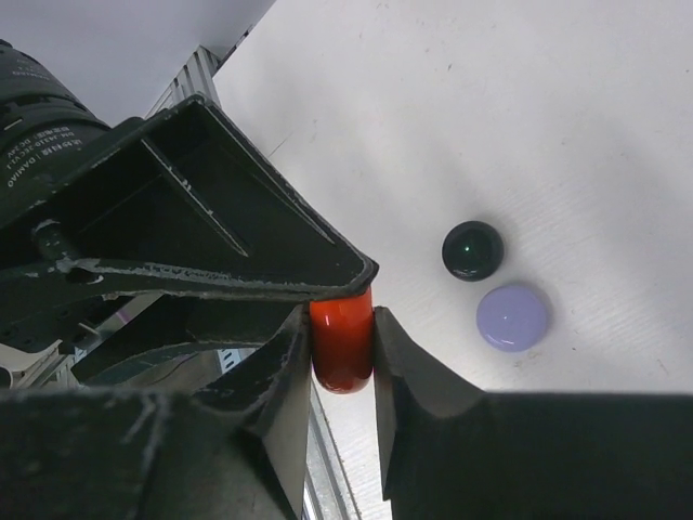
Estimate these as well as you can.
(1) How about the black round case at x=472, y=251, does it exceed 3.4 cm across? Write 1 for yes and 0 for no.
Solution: 1
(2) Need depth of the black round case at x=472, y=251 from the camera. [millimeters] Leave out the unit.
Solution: 327
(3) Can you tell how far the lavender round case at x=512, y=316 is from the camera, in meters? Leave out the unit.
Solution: 0.306
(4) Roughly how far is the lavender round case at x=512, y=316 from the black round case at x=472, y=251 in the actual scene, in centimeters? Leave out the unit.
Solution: 5.7
